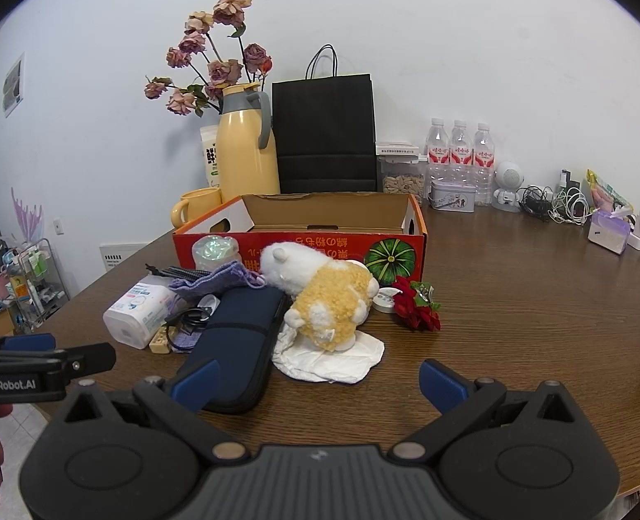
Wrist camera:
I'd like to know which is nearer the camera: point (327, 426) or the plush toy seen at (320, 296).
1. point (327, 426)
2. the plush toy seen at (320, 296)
1
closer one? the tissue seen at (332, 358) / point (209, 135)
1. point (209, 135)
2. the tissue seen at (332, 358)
2
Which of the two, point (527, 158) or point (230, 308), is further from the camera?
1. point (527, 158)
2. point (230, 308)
1
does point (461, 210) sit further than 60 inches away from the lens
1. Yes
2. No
2
